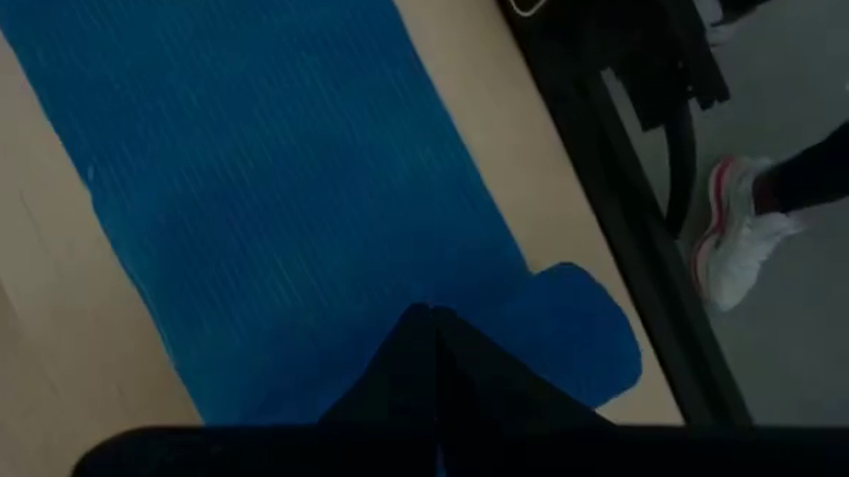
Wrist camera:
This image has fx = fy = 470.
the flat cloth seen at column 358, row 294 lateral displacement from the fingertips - Left 0.019 m.
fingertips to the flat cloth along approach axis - 0.022 m.
